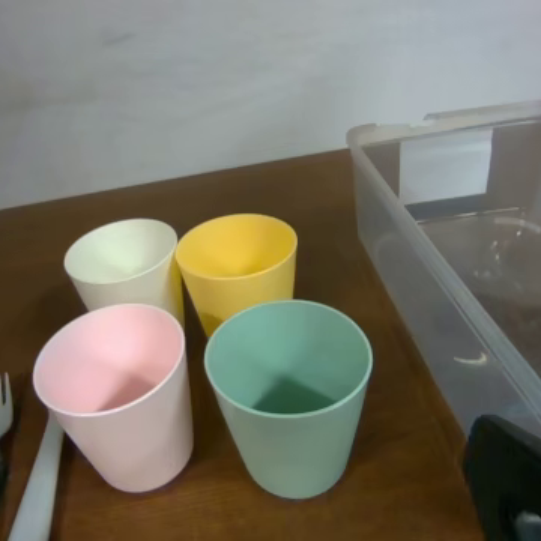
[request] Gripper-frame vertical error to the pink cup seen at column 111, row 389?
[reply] 0.117 meters down
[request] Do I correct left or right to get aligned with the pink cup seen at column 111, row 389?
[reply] Left
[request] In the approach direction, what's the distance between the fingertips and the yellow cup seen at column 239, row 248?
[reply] 0.247 meters
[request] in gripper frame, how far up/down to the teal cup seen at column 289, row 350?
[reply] 0.085 meters down
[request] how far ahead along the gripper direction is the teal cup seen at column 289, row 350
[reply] 0.152 meters
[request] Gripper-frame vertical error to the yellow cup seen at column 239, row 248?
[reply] 0.065 meters down
